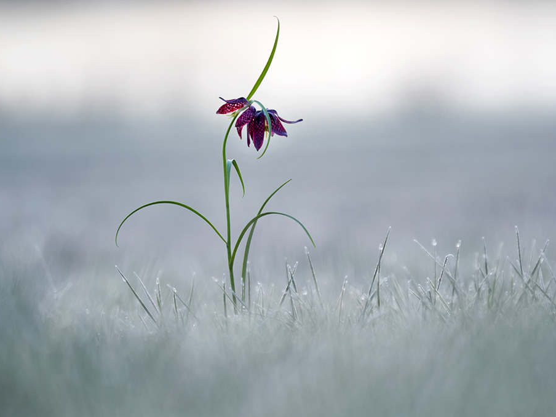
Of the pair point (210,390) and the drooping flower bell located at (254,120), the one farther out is the drooping flower bell located at (254,120).
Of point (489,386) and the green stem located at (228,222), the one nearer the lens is point (489,386).
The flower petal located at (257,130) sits 58 cm from the camera.
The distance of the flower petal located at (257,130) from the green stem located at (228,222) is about 8 cm.
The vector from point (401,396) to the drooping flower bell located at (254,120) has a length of 26 cm.
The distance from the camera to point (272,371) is 47 cm.
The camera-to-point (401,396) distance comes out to 44 cm.
